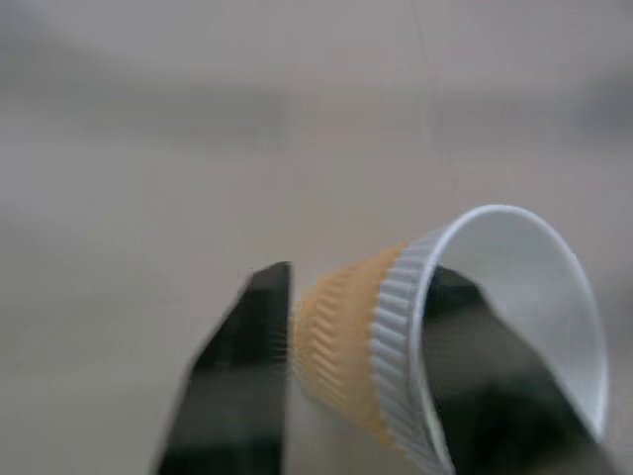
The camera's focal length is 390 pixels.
- farther from lens, the spot at <246, 187> or the spot at <190, 371>: the spot at <246, 187>
- the spot at <307, 330> camera depth: 5in
- the cup at <396, 337> z distance from camera: 3in
- depth of the spot at <597, 389>: 4in
- distance camera to the spot at <449, 283>: 3in
